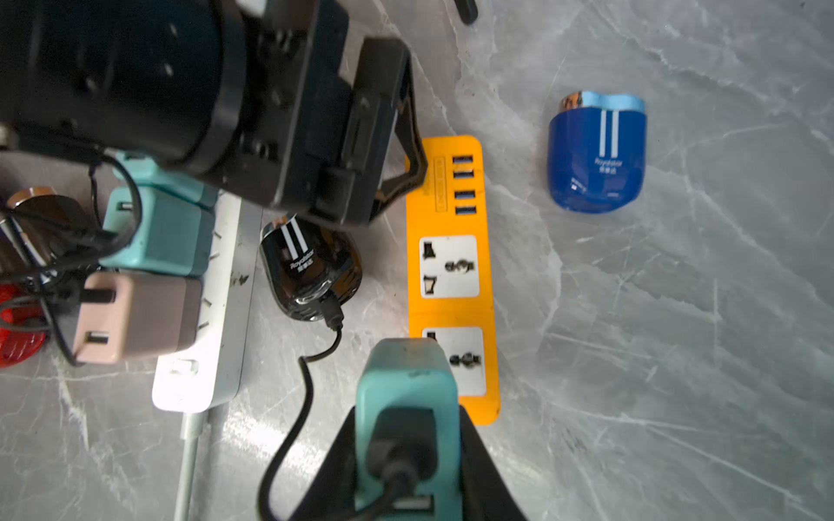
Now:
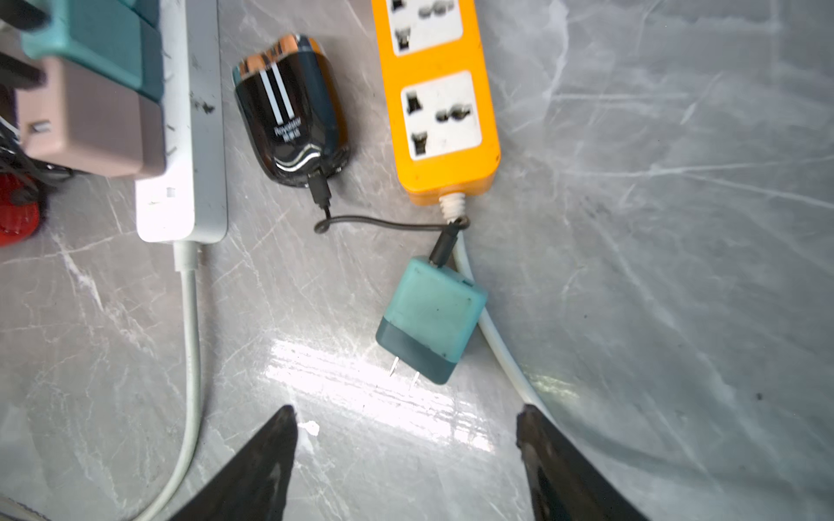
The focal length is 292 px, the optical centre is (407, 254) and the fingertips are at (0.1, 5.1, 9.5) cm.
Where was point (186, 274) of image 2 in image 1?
[190, 442]
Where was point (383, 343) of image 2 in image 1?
out of view
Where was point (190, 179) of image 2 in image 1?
[216, 355]
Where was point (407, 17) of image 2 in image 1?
[435, 266]
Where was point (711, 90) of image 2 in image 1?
[669, 357]
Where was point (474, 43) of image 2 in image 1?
[488, 304]
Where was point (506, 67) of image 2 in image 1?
[510, 298]
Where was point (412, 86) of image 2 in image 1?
[433, 328]
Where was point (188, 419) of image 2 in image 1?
out of view
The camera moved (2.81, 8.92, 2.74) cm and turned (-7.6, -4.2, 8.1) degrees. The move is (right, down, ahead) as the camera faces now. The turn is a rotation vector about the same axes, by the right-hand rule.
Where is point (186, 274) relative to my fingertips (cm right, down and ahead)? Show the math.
In image 1: (190, 442)
Lens distortion: small, but non-square pixels can throw off triangulation
Depth by eye ≈ 17.7 cm
Right of the camera = (x - centre x) * depth / focal length = (186 - 407) * 17.7 / 292 = -13.4 cm
Down from the camera = (y - centre y) * depth / focal length = (274 - 254) * 17.7 / 292 = 1.2 cm
From the fingertips = (right, down, depth) - fingertips = (-13.4, 1.2, 17.7) - (0.1, 5.1, 9.5) = (-13.5, -3.9, 8.2) cm
Would the fingertips close on that exact spot? no
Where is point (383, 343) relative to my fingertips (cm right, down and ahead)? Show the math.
In image 1: out of view, so can't triangulate
Depth by eye ≈ 14.2 cm
Right of the camera ≈ -1.2 cm
Down from the camera ≈ 4.0 cm
From the fingertips = (right, down, depth) - fingertips = (-1.2, 4.0, 14.2) - (0.1, 5.1, 9.5) = (-1.3, -1.1, 4.7) cm
Would the fingertips close on that exact spot? no
